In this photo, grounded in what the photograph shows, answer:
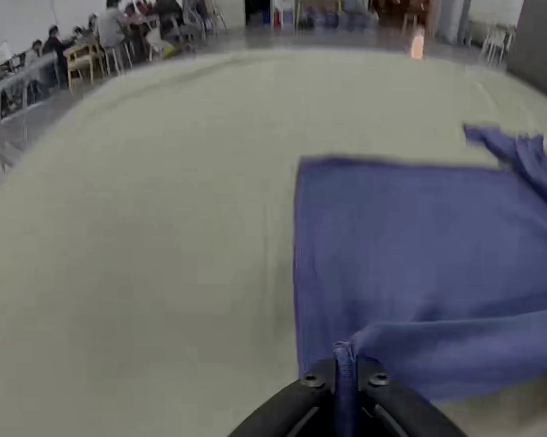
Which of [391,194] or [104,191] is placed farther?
[104,191]

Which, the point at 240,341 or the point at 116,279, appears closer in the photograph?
the point at 240,341

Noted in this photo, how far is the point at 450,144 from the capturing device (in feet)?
1.439

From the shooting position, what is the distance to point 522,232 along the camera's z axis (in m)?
0.194

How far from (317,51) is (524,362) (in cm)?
121.2

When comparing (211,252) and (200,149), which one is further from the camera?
(200,149)

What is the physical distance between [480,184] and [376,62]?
2.556 feet

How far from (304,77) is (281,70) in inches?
4.52

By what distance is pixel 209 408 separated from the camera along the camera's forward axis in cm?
19.3

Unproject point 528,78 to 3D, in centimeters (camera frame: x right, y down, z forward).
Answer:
(110.2, -69.2, 81.9)

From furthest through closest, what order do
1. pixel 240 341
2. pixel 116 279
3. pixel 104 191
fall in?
pixel 104 191
pixel 116 279
pixel 240 341

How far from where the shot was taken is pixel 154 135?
1.839ft

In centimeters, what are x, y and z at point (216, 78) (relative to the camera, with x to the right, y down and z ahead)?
(-19.4, -43.1, 81.6)

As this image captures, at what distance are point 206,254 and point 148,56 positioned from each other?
5.018m

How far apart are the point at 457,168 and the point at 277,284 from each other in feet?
1.048

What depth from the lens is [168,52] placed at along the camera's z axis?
3912 mm

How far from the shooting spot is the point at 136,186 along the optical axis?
0.428 m

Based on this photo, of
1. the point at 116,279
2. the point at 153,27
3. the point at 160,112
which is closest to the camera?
the point at 116,279

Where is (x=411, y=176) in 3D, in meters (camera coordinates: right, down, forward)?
(0.187, -0.062, 0.355)

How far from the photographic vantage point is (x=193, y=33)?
384.2cm

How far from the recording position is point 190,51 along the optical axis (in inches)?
160.61

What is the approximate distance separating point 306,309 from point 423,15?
8393 mm

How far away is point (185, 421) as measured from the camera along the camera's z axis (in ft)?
0.612
